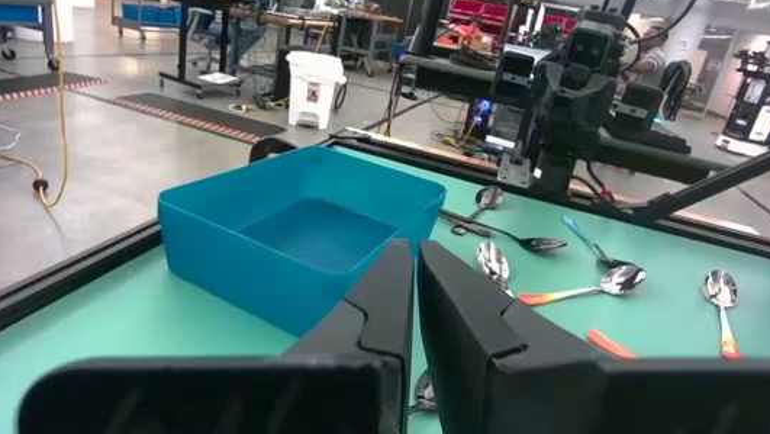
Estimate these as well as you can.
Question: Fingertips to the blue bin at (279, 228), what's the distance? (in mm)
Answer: about 413 mm

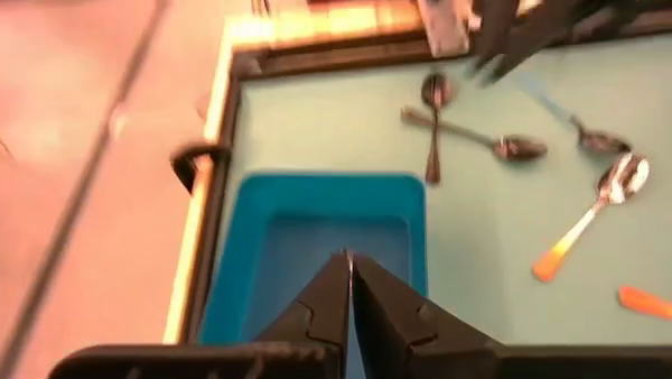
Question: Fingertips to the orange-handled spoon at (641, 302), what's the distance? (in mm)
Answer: about 353 mm

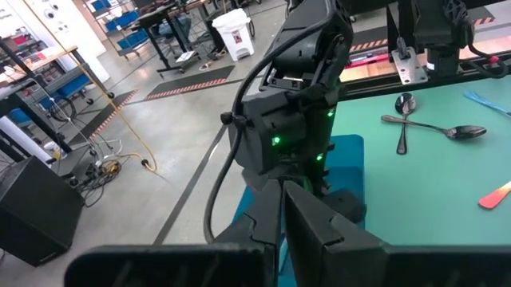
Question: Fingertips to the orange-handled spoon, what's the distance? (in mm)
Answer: about 383 mm

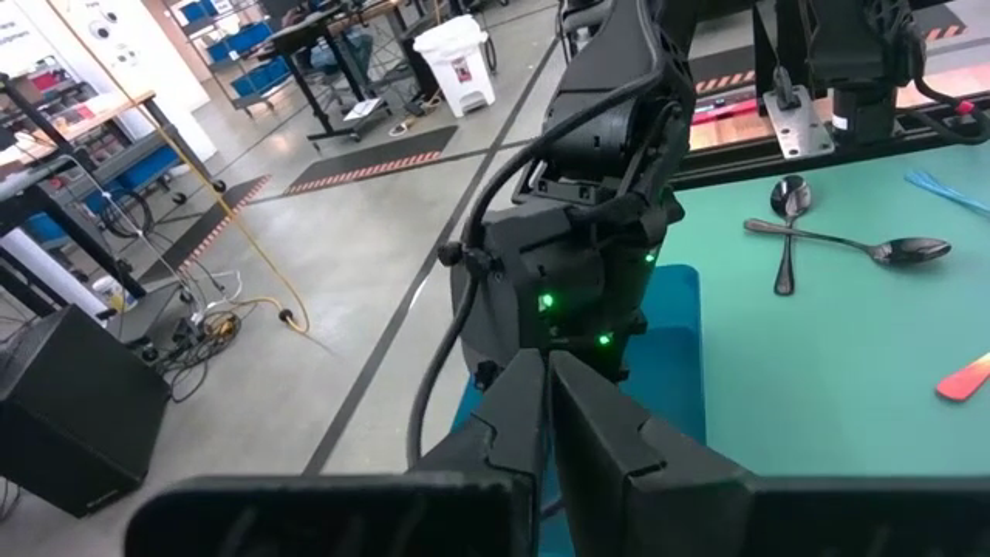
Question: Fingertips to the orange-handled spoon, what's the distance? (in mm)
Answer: about 384 mm

